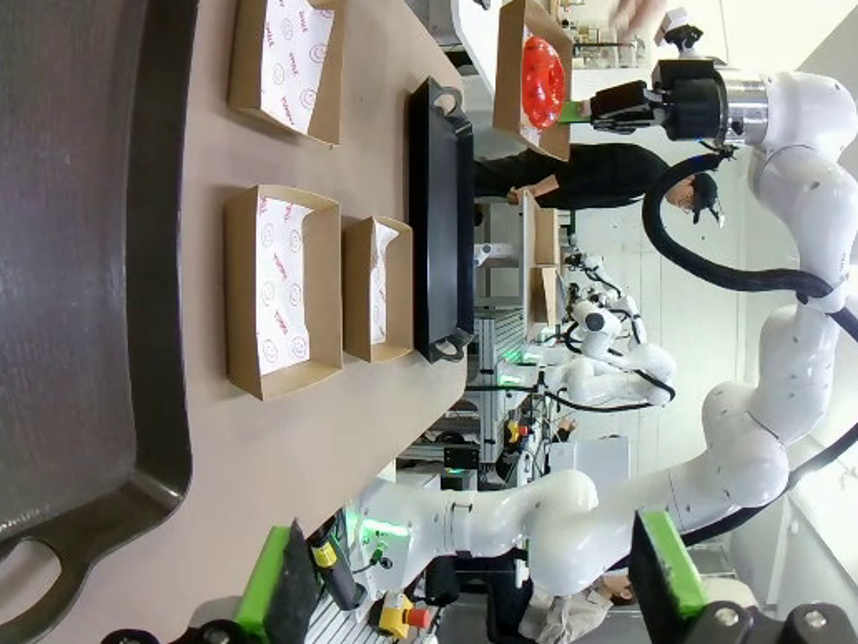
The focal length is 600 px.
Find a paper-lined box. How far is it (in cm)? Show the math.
Location: (283, 230)
Edge pixels: (281, 186), (285, 393)
Size in pixels = √((285 - 281)² + (393 - 186)²) = 207 px
Physical size ≈ 15.8 cm
Depth = focal length · physical size / size in pixels = 600 · 15.8 / 207 = 45.8 cm
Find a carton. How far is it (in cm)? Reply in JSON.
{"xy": [522, 12], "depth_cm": 51.8}
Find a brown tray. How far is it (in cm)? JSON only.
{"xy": [75, 425], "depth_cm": 25.1}
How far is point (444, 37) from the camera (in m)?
1.210
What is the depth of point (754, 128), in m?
0.582
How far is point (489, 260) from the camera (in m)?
2.919
